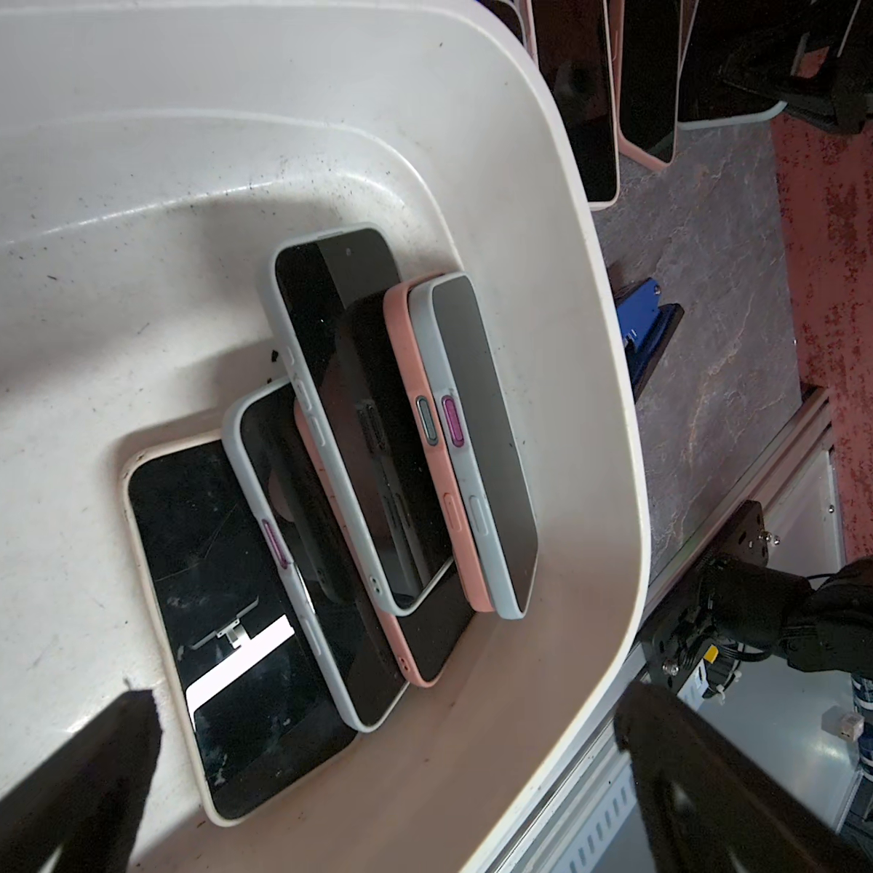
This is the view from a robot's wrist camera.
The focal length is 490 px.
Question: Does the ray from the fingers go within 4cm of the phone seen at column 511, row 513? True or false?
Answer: false

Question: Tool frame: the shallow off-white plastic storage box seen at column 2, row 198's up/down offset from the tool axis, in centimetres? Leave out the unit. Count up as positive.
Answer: 8.0

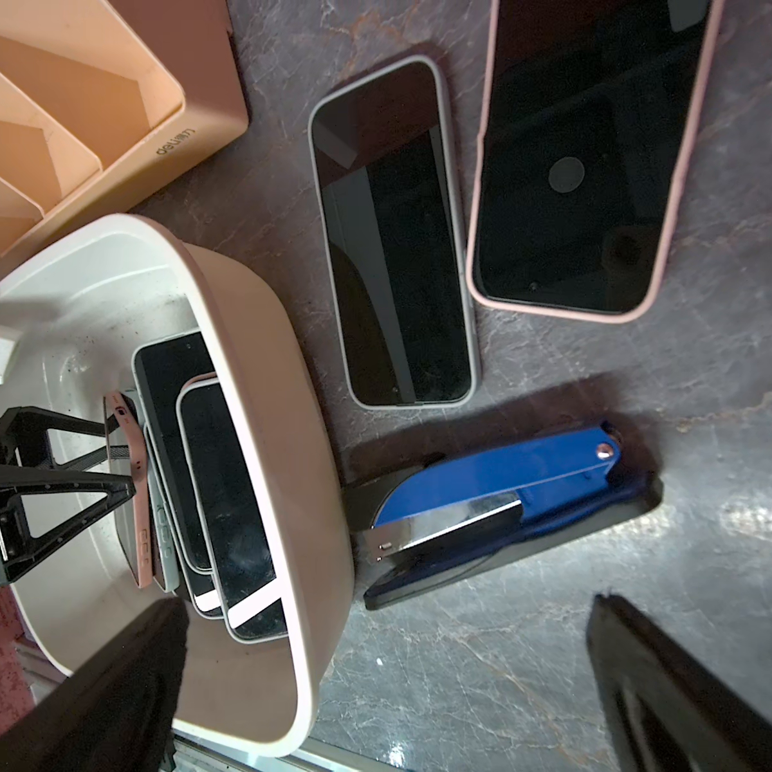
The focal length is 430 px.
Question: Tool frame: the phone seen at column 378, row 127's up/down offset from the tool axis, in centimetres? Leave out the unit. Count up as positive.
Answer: 9.6

